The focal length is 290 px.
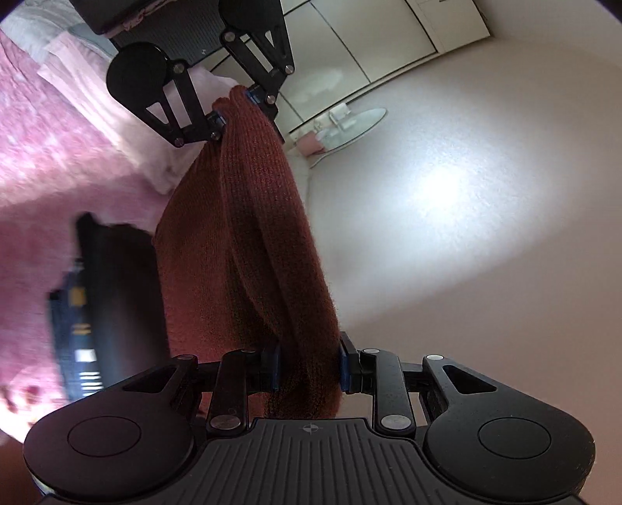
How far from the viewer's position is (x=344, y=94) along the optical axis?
2055 millimetres

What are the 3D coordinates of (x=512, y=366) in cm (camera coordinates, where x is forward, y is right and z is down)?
(46.0, 42.8, 20.5)

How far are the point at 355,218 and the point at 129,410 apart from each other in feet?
3.612

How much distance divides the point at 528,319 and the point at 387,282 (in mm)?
420

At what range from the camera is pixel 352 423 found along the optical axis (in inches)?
2.23

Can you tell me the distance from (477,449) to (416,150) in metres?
1.333

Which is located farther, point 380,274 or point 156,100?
point 380,274

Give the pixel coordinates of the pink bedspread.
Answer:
(58,163)

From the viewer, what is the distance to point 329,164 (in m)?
1.572

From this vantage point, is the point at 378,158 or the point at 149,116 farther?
the point at 378,158

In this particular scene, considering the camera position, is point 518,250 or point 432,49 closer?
point 518,250

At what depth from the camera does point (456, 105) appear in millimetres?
1197

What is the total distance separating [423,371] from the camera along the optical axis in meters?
0.085

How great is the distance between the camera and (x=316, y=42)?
1.741 metres

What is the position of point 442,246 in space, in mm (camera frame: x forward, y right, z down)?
(766, 395, -65)

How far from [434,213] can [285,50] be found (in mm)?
823

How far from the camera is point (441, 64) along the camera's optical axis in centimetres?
162.8

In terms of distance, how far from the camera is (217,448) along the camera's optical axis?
47 mm
